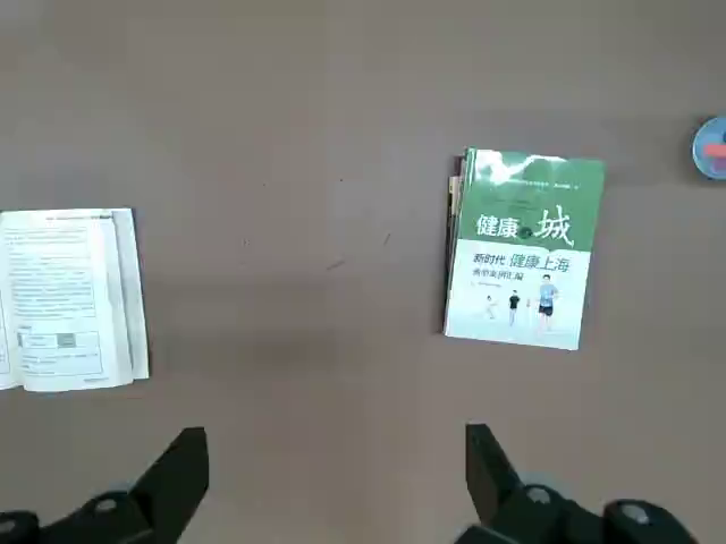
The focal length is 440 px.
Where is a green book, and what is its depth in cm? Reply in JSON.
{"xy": [522, 248], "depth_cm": 55.1}
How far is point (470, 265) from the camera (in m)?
0.556
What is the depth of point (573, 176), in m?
0.539
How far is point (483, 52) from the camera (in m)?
0.560
